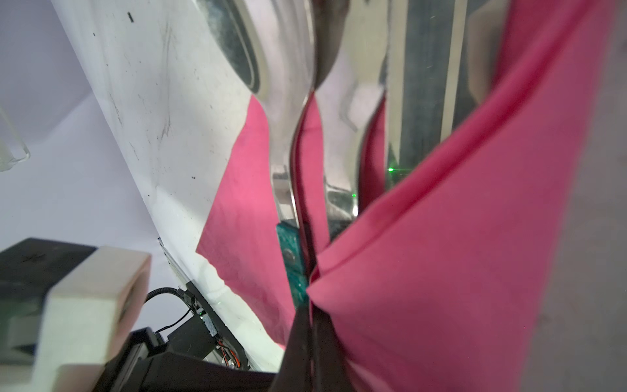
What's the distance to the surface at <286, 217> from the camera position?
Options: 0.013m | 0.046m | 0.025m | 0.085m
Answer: 0.085m
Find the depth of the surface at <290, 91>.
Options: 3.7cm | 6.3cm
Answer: 6.3cm
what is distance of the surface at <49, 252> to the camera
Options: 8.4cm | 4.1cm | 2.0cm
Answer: 8.4cm
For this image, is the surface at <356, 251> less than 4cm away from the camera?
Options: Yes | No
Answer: No
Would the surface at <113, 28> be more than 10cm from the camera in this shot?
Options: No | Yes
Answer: Yes
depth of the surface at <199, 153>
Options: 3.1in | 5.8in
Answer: 5.8in
